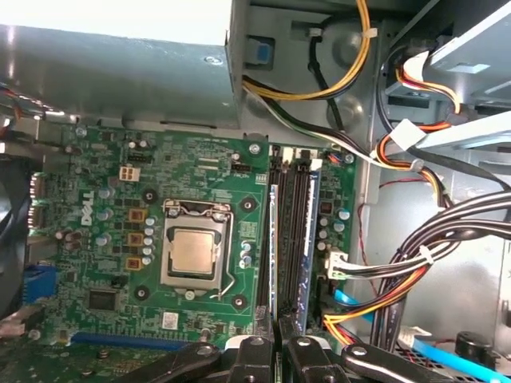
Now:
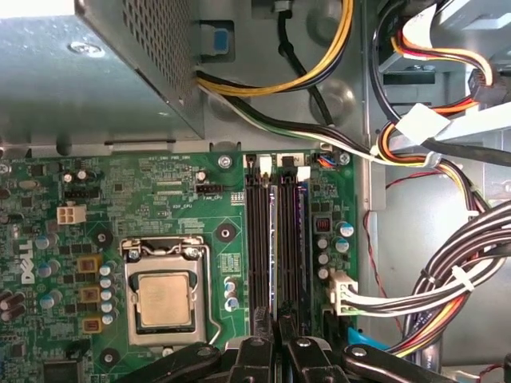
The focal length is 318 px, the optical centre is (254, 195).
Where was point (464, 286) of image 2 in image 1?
[426, 259]
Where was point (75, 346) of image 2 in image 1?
[118, 279]
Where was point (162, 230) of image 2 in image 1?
[198, 196]
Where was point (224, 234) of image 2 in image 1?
[247, 206]
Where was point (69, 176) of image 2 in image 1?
[133, 143]
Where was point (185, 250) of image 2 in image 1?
[214, 215]
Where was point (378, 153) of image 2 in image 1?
[375, 156]
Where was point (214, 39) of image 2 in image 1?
[257, 51]
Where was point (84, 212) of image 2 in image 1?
[138, 174]
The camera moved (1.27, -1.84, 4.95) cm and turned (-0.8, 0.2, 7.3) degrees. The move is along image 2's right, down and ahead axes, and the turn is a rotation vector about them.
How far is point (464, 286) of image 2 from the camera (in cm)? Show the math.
Match in image 1: (426, 259)
Lens distortion: small
With the camera's turn undone = (426, 259) rotated by (0.8, -0.2, -7.3) degrees = (431, 232)
Shift in y = 232 - 286 = -54 px
Pixels from centre = 232 - 195 = 37 px
Depth = (focal length * move down - pixels from centre * move ahead) / shift = (318 * (-1.84) - 37 * 4.95) / (-54) = (-585.12 - 183.15) / (-54) = -768.27 / (-54) = 14.2 cm
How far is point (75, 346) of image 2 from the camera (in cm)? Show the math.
Match in image 1: (118, 279)
Lens distortion: small
With the camera's turn undone = (118, 279) rotated by (0.8, -0.2, -7.3) degrees = (129, 291)
Shift in y = 291 - 346 = -55 px
Pixels from centre = 291 - 195 = 96 px
Depth = (focal length * move down - pixels from centre * move ahead) / shift = (318 * (-1.84) - 96 * 4.95) / (-55) = (-585.12 - 475.2) / (-55) = -1060.32 / (-55) = 19.3 cm
